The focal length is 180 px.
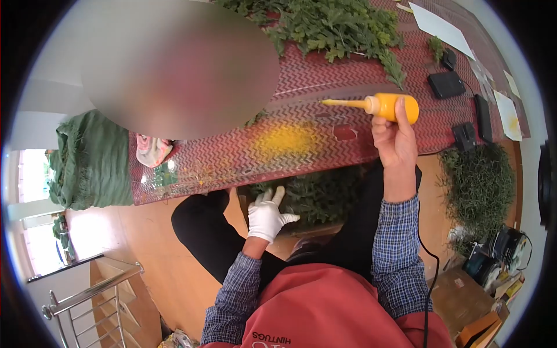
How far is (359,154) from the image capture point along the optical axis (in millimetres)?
374

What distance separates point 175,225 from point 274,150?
1.052 ft

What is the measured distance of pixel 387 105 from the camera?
22.6 cm

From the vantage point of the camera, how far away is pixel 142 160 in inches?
19.96

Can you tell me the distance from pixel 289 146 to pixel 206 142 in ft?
0.74

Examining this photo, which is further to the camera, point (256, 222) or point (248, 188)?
point (248, 188)

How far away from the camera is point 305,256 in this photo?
56.0 centimetres

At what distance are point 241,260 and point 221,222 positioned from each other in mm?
165

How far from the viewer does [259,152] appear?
0.42m

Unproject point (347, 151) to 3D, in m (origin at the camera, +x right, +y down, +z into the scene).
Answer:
(0.150, -0.075, 0.379)

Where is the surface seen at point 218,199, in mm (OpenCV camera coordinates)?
(-193, 47, 526)

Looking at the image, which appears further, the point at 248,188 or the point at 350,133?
the point at 248,188

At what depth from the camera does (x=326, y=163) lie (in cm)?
39.0

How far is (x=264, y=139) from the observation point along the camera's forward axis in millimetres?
414

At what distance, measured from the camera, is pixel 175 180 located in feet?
1.56

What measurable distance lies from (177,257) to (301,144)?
110.1 centimetres

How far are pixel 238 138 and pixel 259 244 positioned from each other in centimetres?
25.8

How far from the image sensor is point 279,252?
760 mm

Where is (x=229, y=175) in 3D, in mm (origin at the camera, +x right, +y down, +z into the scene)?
(-130, -23, 435)

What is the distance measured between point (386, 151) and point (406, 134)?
0.148 feet
